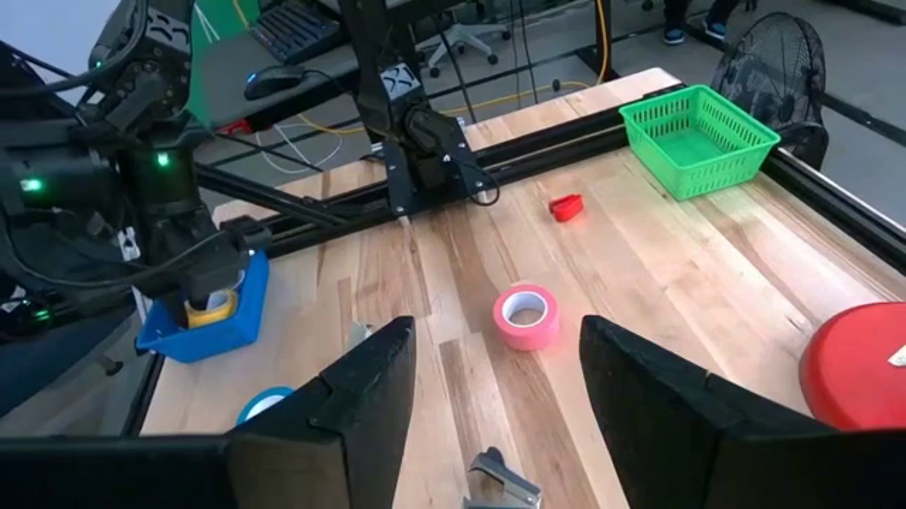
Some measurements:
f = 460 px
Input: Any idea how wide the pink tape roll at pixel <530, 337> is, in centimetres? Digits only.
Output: 5.9
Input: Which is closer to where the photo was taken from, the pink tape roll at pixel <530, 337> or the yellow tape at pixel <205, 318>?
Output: pink tape roll
